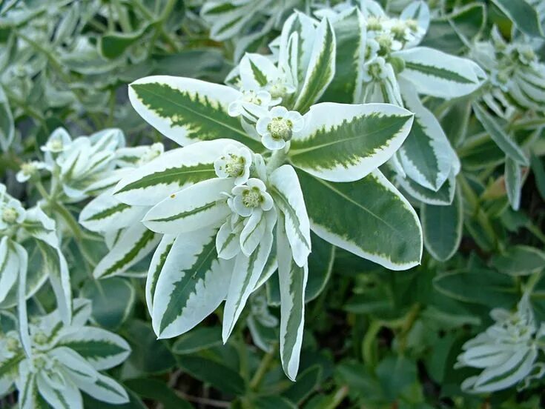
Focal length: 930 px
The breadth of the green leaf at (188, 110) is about 2.5 cm.
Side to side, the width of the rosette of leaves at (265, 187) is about 12.9 cm.
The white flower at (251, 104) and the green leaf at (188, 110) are 2.8 cm apart.
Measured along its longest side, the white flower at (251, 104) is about 2.0 cm.
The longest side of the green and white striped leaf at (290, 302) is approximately 6.0 cm.
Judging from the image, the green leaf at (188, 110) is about 5.6 cm long.
